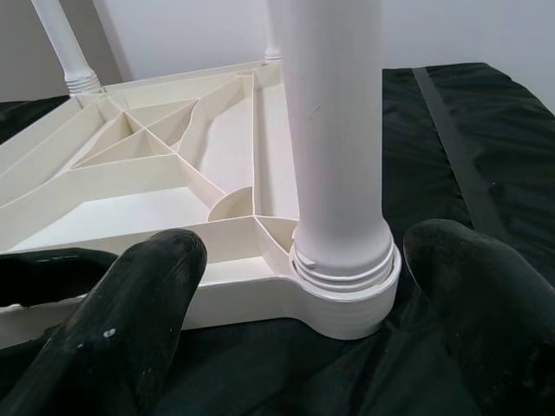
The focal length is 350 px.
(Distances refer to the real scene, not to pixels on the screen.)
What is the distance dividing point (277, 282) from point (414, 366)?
2.74 inches

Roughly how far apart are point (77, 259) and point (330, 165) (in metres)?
0.117

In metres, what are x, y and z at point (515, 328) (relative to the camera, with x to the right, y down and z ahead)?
(0.042, 0.022, 0.061)

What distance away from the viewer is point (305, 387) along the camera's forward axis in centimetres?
15.2

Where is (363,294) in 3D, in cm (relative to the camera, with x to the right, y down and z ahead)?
(3.7, 3.9, 15.0)

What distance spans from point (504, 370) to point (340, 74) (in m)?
0.085

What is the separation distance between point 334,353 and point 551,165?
240 millimetres

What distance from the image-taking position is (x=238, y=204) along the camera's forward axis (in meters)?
0.234

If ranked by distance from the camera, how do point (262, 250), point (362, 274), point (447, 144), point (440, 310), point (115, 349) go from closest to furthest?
point (115, 349), point (440, 310), point (362, 274), point (262, 250), point (447, 144)

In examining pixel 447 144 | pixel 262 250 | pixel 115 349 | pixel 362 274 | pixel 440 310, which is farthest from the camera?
pixel 447 144

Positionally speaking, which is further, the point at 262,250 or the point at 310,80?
the point at 262,250

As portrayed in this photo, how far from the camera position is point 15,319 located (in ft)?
0.538

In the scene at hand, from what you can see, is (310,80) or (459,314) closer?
(459,314)

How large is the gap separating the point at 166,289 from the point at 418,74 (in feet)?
1.713

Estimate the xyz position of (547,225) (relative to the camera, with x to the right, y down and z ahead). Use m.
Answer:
(0.166, 0.014, 0.215)

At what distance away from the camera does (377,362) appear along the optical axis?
0.156 meters

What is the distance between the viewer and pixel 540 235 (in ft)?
0.682

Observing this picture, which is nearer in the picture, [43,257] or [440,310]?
[440,310]

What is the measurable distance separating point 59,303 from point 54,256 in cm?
2.4

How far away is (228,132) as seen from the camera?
1.262 feet

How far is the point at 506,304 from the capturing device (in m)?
0.064

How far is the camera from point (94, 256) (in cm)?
15.4

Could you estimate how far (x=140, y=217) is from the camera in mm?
261
